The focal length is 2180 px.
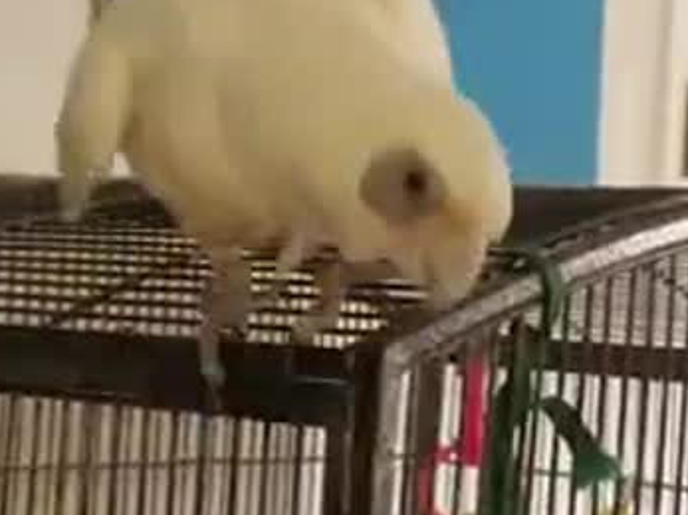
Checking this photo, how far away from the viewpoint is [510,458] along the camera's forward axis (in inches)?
32.6

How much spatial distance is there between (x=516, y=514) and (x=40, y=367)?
214 mm

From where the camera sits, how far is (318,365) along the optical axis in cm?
79

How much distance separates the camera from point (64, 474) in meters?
1.32

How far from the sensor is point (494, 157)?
0.74 meters

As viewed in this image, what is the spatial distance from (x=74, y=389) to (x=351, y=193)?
0.69 feet

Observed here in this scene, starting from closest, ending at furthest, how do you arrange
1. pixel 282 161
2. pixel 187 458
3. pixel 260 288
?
pixel 282 161 < pixel 260 288 < pixel 187 458

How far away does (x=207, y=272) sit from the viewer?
0.97 m

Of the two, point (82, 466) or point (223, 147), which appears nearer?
point (223, 147)

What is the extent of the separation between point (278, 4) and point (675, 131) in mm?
1330

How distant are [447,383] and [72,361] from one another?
19cm

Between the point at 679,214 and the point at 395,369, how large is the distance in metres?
0.22

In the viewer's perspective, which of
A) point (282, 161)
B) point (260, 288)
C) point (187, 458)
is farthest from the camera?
point (187, 458)

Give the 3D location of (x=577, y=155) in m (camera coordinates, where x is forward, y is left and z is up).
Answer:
(1.94, -0.21, 0.09)

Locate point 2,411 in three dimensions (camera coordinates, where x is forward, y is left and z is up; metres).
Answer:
(1.37, 0.21, -0.10)

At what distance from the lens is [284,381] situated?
0.80 m

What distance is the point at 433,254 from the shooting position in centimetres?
75

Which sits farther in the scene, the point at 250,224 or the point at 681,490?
the point at 681,490

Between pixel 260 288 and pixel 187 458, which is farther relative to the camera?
pixel 187 458

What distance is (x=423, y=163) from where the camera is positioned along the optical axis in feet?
2.39

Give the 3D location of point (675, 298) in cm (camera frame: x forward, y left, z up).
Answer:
(115, -17, -2)

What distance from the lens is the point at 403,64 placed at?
0.79 m

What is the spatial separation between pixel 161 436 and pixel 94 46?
0.63m
